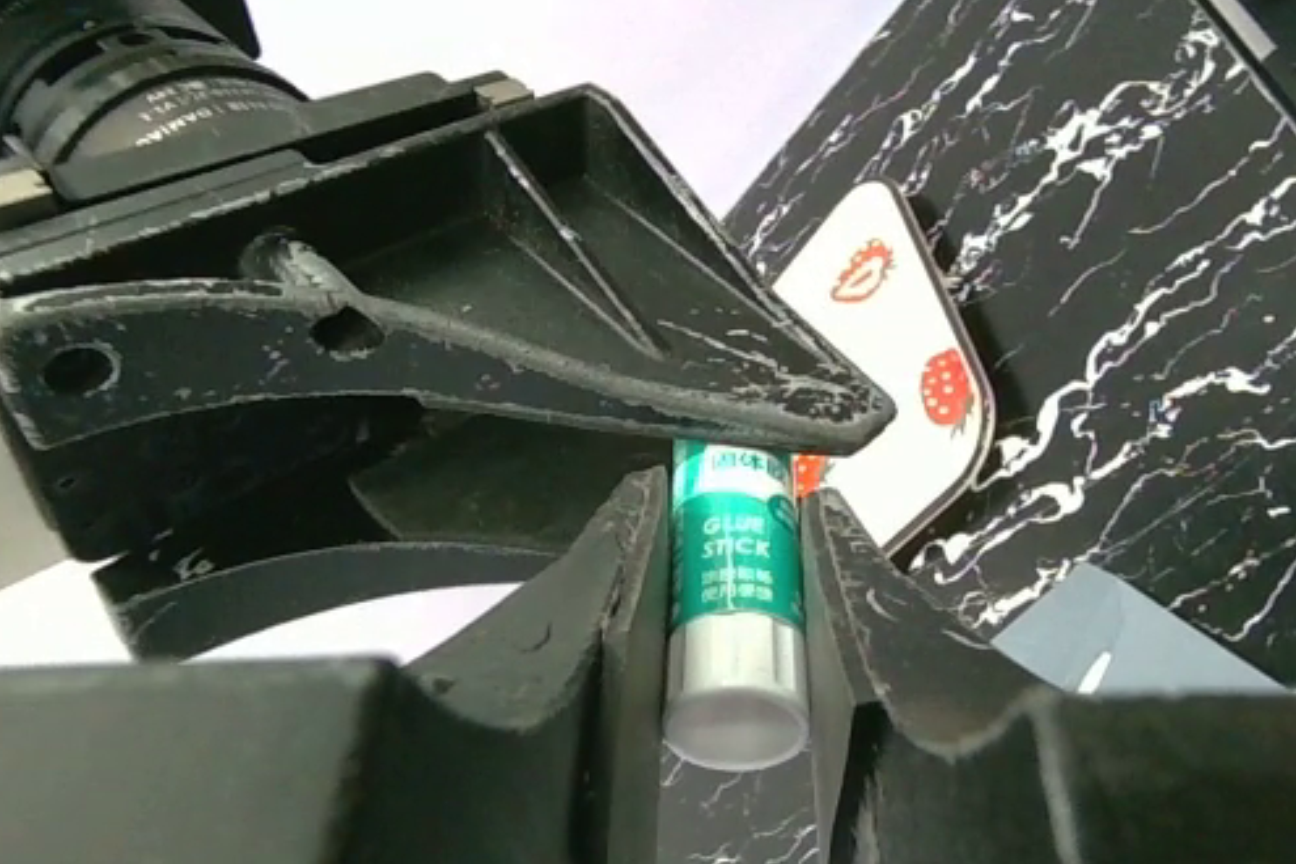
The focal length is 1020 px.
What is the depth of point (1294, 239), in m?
0.45
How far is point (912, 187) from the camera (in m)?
0.69
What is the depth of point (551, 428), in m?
0.19
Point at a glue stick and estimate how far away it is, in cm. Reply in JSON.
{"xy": [737, 713], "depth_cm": 12.5}
